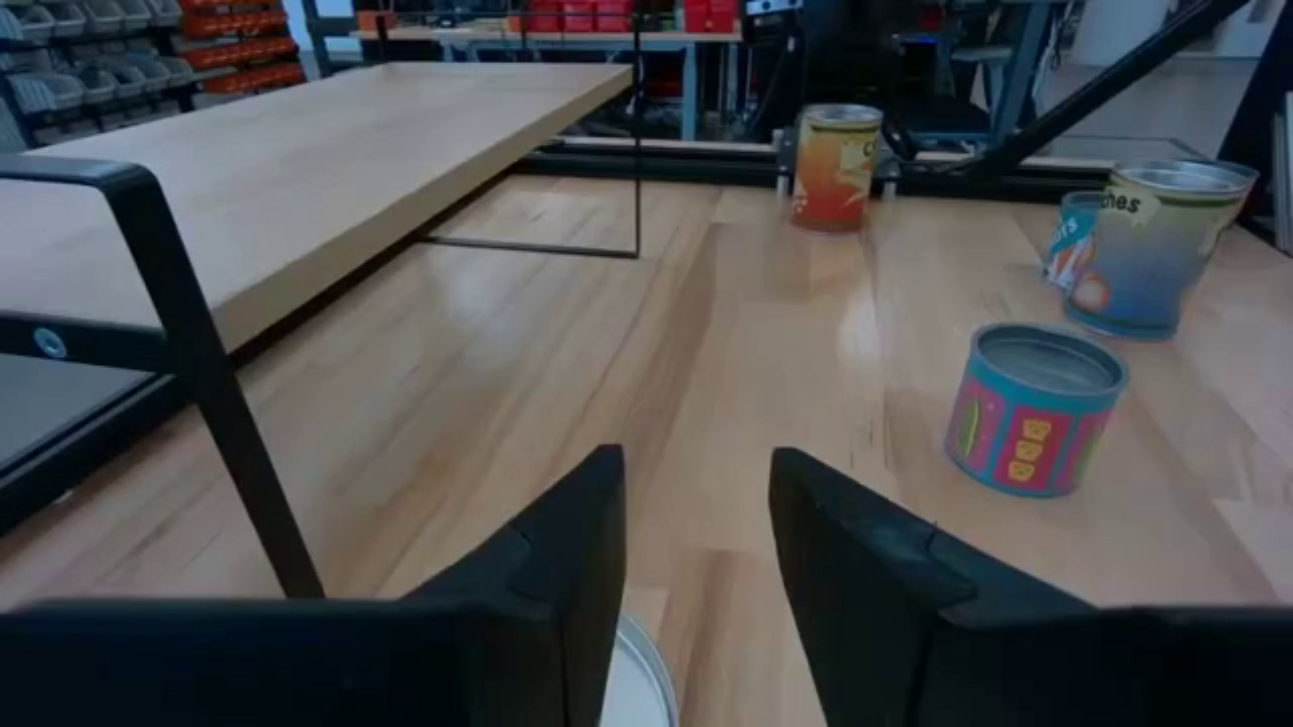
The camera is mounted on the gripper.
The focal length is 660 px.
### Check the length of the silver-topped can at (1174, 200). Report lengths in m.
~0.11 metres.

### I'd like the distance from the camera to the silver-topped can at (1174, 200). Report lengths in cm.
~38 centimetres.

